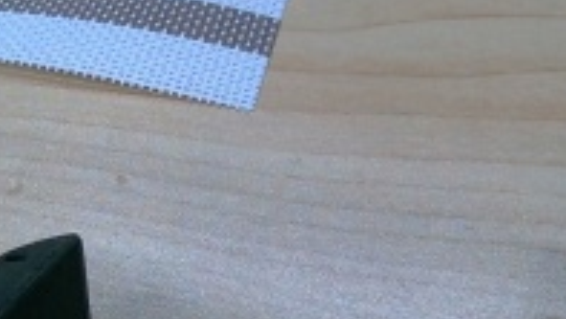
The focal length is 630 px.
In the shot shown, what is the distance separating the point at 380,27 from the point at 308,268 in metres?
0.061

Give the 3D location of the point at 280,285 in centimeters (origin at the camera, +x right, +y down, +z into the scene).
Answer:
(0.0, 2.2, 10.7)

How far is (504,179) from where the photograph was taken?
0.392 feet

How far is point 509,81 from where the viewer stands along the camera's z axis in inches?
5.25

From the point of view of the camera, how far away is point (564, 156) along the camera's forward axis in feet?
0.403

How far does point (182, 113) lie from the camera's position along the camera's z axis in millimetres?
129

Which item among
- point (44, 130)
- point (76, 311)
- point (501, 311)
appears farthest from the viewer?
point (44, 130)

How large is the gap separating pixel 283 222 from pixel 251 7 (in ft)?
0.180

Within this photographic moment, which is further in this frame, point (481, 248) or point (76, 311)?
point (481, 248)

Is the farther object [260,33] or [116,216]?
[260,33]

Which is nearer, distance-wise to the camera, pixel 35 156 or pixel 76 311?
pixel 76 311

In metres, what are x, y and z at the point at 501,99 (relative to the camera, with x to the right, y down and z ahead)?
(0.045, -0.012, 0.131)

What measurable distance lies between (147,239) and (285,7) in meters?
0.064

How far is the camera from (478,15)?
0.144 meters

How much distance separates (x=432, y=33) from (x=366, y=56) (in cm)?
1.6

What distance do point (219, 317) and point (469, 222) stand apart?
49 millimetres

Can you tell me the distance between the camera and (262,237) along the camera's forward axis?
0.113m

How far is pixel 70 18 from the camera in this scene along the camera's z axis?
143 millimetres

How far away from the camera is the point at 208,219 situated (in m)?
0.115

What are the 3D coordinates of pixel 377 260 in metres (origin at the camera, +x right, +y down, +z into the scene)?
(0.017, 0.018, 0.110)

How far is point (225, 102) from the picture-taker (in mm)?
130

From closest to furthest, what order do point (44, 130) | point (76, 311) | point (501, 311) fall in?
point (76, 311) < point (501, 311) < point (44, 130)

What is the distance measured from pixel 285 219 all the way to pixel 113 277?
0.032m
